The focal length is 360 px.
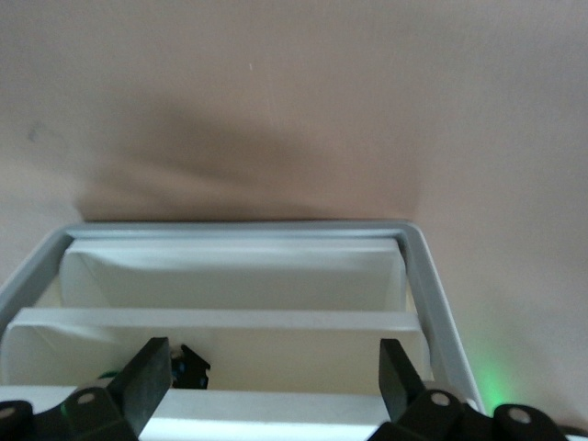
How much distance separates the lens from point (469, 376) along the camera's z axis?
16.8cm

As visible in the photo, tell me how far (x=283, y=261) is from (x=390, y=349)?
0.465 feet

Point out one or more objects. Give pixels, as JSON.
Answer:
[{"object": "drawer", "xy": [302, 353]}]

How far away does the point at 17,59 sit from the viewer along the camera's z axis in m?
0.206

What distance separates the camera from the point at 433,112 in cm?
21.1

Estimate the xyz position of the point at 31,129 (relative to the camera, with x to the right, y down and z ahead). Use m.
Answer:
(-0.177, -0.064, 0.235)

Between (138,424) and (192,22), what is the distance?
0.188m

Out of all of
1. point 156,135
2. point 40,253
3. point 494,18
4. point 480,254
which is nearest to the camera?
point 494,18

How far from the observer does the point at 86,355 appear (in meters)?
0.242

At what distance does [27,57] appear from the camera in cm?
20.5

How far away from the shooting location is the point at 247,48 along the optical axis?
194 mm

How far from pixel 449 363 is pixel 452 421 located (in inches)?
3.43

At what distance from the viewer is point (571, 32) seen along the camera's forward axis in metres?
0.180

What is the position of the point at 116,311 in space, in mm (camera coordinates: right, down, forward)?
(-114, 55, 223)

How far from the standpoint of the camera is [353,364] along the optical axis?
22.2cm

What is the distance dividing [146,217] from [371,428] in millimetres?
219

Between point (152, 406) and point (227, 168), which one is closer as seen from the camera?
point (152, 406)

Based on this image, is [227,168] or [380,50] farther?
[227,168]
